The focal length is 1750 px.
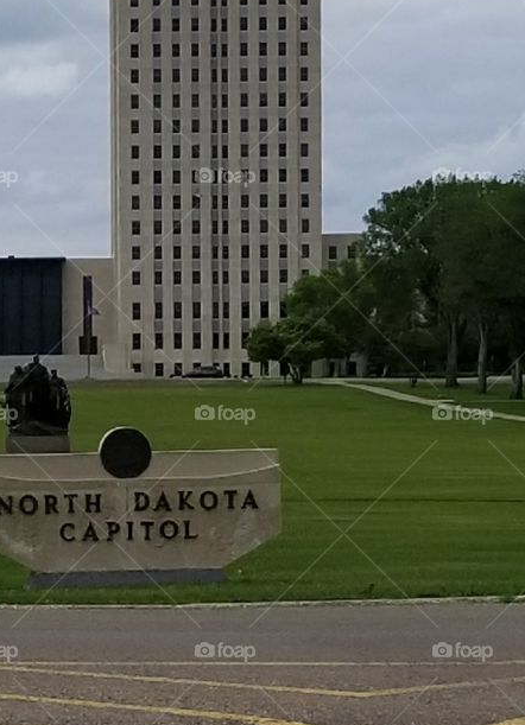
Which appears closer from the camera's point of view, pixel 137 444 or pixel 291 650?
pixel 291 650

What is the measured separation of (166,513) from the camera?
62.5ft

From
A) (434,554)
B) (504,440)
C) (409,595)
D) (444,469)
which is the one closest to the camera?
(409,595)

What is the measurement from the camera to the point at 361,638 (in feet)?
48.6

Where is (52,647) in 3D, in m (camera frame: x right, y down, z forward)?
(-1.70, 2.32, 14.14)

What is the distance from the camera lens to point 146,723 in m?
10.7

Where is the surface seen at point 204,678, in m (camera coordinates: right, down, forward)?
(-0.41, 2.25, 12.47)

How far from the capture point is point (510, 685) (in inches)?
483

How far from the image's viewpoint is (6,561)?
2143 centimetres

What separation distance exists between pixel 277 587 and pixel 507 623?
3628 mm

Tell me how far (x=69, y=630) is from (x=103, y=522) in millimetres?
3703

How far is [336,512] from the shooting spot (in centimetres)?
3064

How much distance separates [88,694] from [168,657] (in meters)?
1.89

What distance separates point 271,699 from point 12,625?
4.58m

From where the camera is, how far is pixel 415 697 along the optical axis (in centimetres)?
1172

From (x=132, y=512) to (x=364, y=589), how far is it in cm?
263

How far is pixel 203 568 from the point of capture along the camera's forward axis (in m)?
19.1

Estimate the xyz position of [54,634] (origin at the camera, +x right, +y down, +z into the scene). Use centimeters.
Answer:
(-179, 234, 1497)

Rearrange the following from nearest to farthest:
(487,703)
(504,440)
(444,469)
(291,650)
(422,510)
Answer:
(487,703)
(291,650)
(422,510)
(444,469)
(504,440)

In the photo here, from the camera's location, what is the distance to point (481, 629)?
50.5 feet

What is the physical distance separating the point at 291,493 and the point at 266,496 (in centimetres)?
1644

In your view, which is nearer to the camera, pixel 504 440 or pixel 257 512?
pixel 257 512
